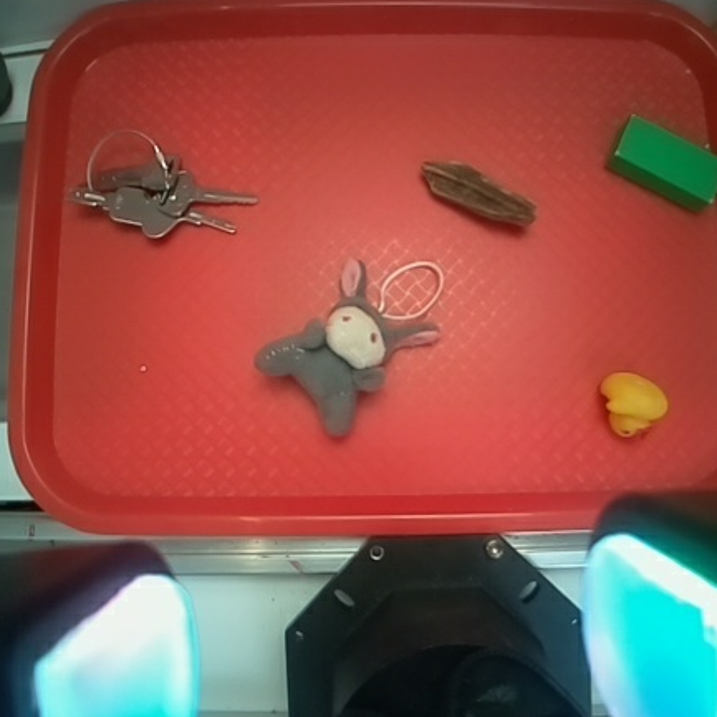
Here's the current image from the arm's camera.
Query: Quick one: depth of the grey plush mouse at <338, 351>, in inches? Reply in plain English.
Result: In this image, the depth of the grey plush mouse at <338, 351> is roughly 8.3in.
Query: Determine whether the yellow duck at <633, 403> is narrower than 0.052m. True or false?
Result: true
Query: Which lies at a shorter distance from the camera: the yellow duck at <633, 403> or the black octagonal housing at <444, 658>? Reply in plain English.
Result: The nearer to the camera, of the yellow duck at <633, 403> and the black octagonal housing at <444, 658>, is the black octagonal housing.
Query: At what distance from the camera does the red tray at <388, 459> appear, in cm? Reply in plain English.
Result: Looking through the camera, the red tray at <388, 459> is about 22.9cm away.
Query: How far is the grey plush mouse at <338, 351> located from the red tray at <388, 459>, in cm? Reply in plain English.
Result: Measured in 3D, the distance from the grey plush mouse at <338, 351> to the red tray at <388, 459> is 5.1cm.
